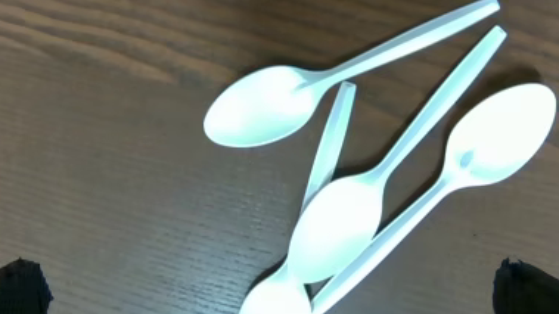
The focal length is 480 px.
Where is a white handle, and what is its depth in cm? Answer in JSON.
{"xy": [440, 28], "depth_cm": 25.3}
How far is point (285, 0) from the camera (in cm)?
26.2
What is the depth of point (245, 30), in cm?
26.2
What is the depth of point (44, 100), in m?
0.269
